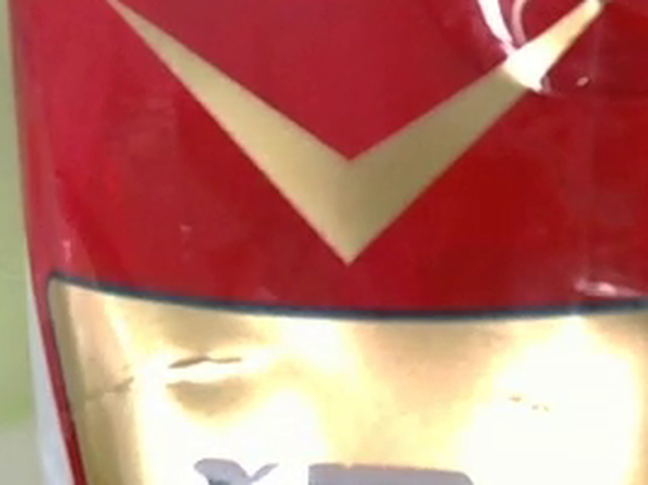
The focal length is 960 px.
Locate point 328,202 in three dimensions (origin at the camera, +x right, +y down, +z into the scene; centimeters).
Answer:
(0.0, -0.2, 5.4)

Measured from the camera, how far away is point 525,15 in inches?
2.04

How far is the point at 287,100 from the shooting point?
5.5cm

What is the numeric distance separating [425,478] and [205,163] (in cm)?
2.2

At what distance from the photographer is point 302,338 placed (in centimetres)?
5.4

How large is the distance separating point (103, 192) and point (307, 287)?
0.014 metres

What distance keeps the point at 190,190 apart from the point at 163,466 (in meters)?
0.016

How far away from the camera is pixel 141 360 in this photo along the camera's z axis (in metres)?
0.057

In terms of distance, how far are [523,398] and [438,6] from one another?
22mm

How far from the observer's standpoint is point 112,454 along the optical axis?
0.188 feet

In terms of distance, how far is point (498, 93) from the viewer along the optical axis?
5.2 cm

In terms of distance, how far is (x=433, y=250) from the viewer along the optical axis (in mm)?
52

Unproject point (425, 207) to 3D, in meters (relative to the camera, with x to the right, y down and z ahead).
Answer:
(0.006, -0.002, 0.053)

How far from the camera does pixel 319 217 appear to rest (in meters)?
0.055

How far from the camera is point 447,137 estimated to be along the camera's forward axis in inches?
2.07

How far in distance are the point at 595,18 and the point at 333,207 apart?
0.69 inches

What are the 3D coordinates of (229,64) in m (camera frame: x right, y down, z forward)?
(-0.005, -0.010, 0.056)
